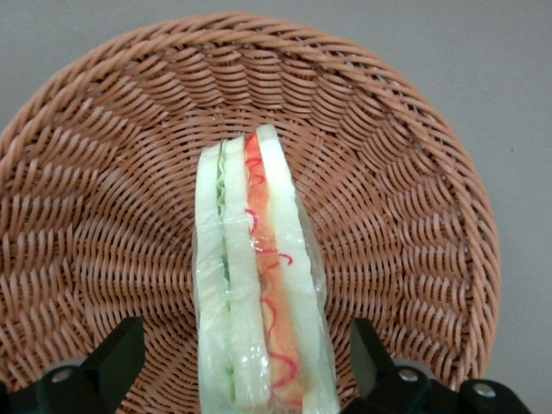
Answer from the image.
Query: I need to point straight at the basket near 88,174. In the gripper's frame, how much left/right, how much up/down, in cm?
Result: Shift 10.6 centimeters left and 6.5 centimeters up.
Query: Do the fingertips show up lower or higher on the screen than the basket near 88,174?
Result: The fingertips are lower in the frame.
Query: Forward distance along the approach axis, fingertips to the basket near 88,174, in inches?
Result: 2.8 inches along the approach axis.
